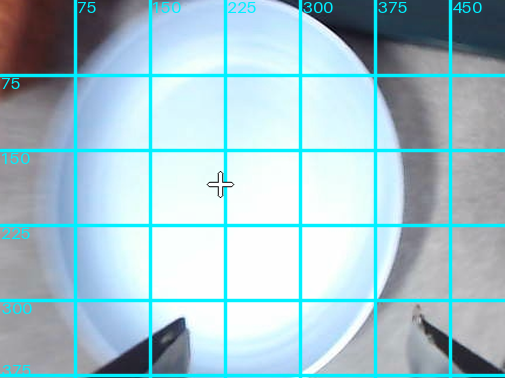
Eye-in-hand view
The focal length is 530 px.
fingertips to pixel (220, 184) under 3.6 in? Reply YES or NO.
NO.

